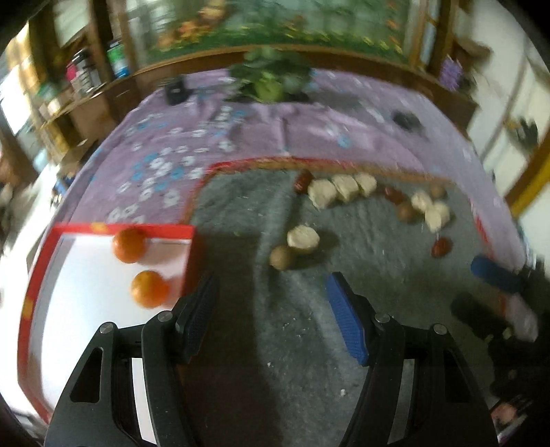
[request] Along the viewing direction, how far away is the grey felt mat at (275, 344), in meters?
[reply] 0.143 meters.
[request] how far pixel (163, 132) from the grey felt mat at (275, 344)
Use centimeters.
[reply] 38.1 centimeters.
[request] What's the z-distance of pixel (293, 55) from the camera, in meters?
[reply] 0.295 meters.
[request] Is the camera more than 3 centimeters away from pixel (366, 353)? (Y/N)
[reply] Y.
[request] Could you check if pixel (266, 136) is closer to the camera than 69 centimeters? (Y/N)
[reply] Y.
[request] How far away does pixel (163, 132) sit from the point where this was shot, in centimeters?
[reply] 32.8 centimeters.
